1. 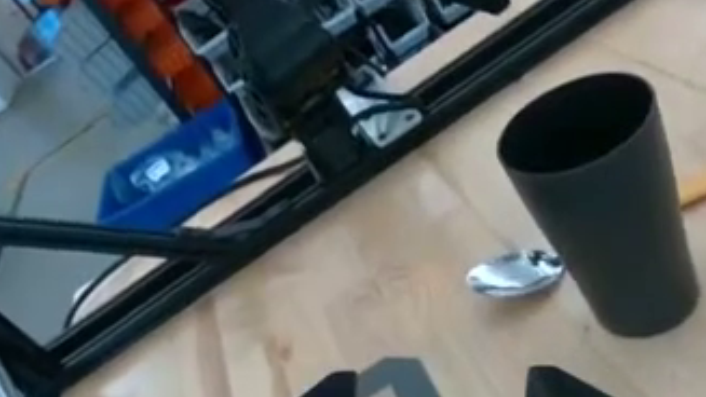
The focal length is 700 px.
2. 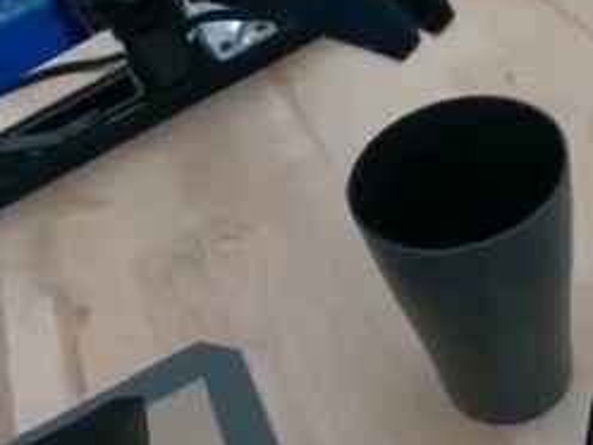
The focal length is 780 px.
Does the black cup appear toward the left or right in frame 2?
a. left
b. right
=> b
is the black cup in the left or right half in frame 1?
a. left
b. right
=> b
